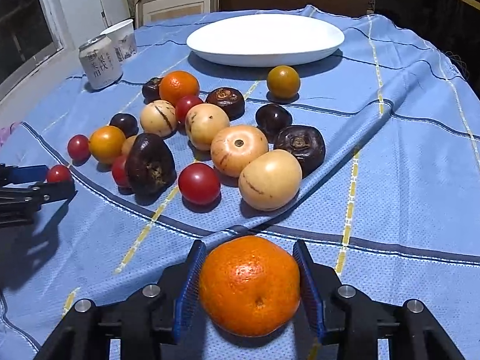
the depth move for the orange at (249, 280) to reach the plate at (260, 40), relative to the camera, is farther
Sliding the orange at (249, 280) over to the small red tomato at (198, 181) would move it in the image in this vertical direction: up.
the plate at (260, 40) is the destination; in depth from the camera, the small red tomato at (198, 181) goes farther
If the cherry tomato at (187, 102) were picked up and set down at the plate at (260, 40), it would have traveled across the image to the right.
Pushing the orange at (249, 280) to the cherry tomato at (187, 102) moves it, in depth from the camera, farther
